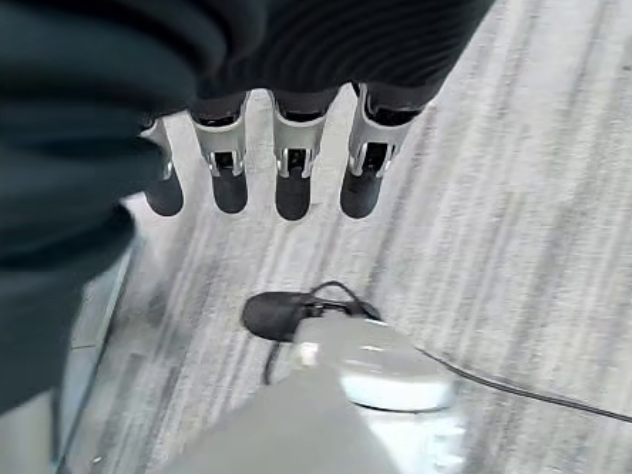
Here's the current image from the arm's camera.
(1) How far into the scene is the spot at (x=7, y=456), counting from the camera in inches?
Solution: Looks like 2.7 in.
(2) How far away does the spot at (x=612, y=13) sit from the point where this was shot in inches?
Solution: It's 23.4 in away.
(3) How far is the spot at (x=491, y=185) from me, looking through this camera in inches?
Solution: Looks like 22.9 in.
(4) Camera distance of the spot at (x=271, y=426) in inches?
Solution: Looks like 6.2 in.
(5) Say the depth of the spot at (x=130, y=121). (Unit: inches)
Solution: It's about 2.6 in away.
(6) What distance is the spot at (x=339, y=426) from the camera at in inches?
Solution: Roughly 6.6 in from the viewpoint.
